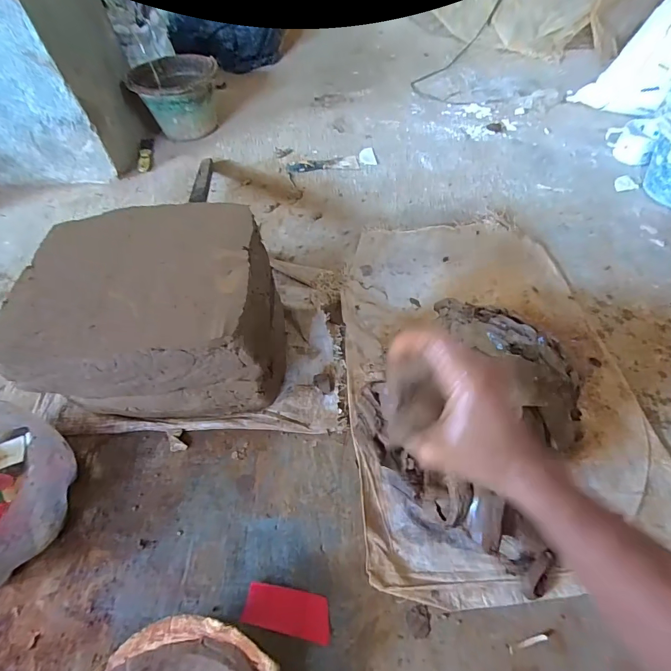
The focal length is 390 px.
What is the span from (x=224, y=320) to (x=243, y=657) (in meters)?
0.358

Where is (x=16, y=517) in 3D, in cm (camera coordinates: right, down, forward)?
(-36.6, 20.9, 44.5)

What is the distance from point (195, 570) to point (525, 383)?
48.4 cm

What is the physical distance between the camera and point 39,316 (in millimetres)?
457

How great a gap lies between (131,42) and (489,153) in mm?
1046

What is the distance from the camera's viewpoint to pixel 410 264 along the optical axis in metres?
0.812

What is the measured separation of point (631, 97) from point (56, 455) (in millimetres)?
1552

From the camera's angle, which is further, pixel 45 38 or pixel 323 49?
pixel 323 49

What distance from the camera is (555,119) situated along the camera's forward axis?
1.130 meters

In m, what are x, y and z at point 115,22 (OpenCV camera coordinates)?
(-0.609, -0.867, 1.073)

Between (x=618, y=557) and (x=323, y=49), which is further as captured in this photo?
(x=323, y=49)

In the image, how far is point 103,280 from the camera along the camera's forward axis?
0.496 m

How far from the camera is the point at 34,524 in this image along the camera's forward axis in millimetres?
468

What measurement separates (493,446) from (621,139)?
3.472 ft

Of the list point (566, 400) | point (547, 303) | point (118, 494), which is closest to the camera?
point (566, 400)

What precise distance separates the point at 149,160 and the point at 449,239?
2.784ft

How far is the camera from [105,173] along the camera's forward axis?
1014mm

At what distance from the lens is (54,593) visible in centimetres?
50.0

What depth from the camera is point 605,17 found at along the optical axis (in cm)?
127.9

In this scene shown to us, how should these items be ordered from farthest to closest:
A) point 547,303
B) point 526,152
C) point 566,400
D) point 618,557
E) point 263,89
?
point 263,89, point 526,152, point 547,303, point 566,400, point 618,557

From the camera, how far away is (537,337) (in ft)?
1.678

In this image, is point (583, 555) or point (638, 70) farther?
point (638, 70)

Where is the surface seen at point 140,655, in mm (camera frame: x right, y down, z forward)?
(-209, 343, 415)
